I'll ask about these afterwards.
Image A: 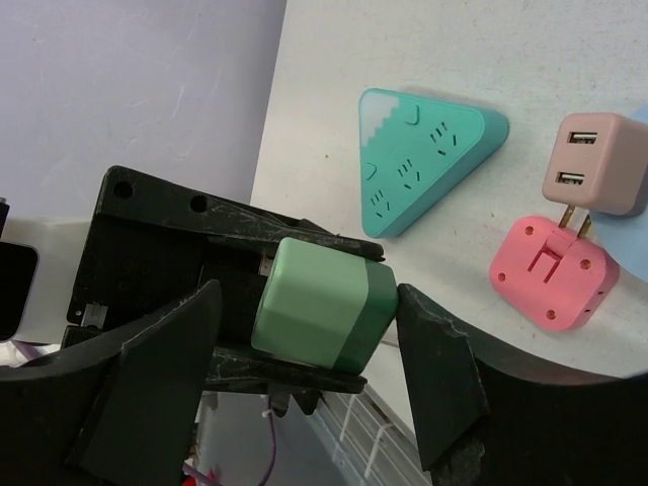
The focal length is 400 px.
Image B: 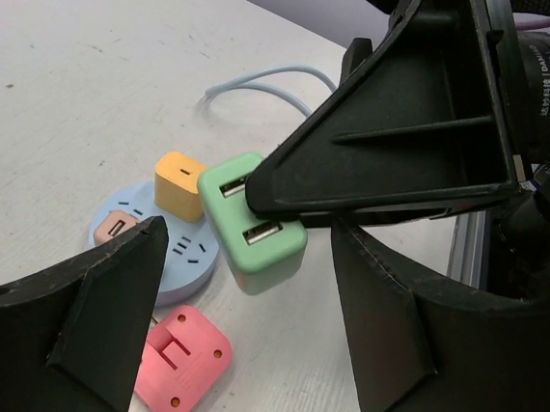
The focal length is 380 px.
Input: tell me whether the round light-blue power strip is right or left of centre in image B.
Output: Left.
